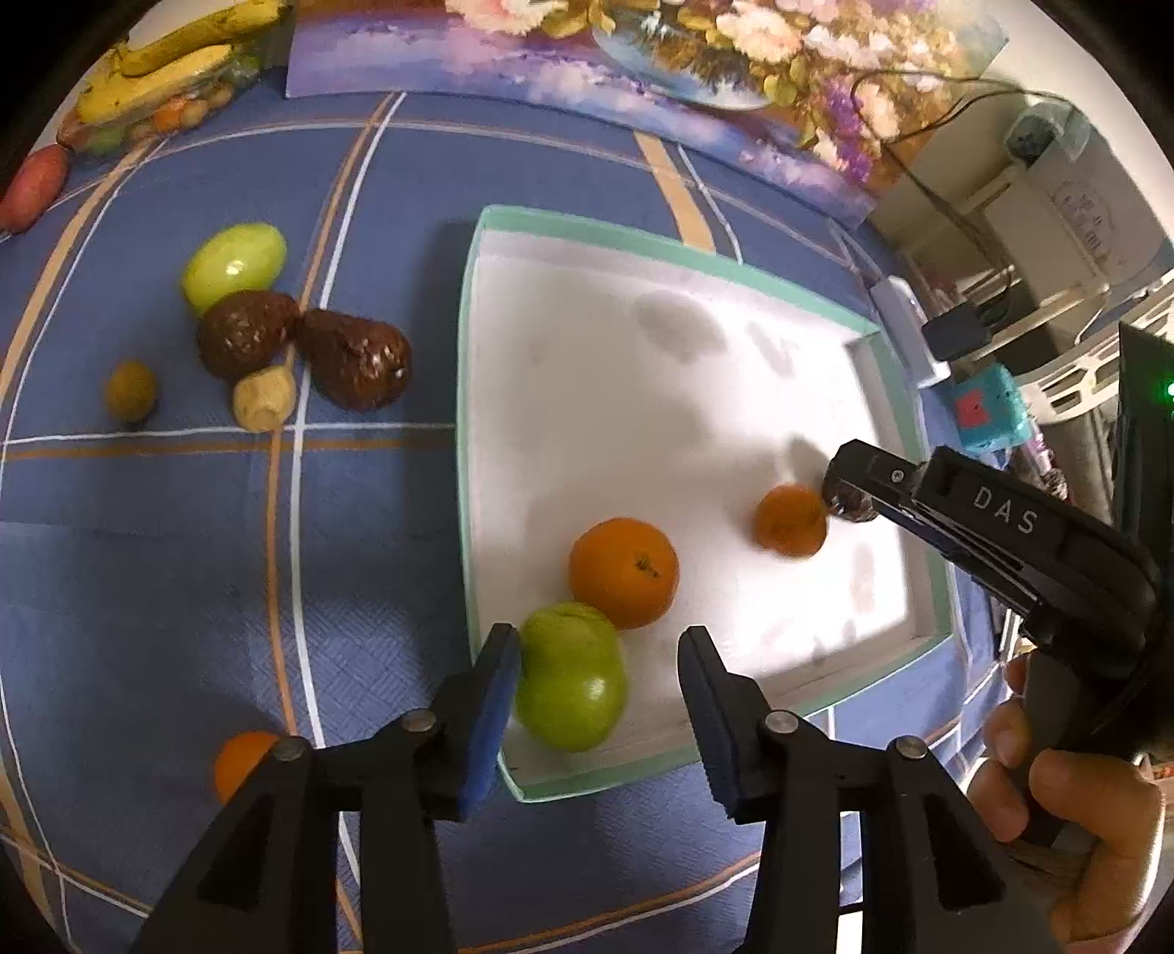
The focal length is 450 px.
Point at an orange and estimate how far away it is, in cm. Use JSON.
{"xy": [625, 571], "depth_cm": 14.3}
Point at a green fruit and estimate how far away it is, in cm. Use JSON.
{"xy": [572, 687], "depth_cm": 12.4}
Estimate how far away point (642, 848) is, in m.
0.150
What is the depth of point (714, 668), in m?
0.094
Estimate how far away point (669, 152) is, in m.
0.281
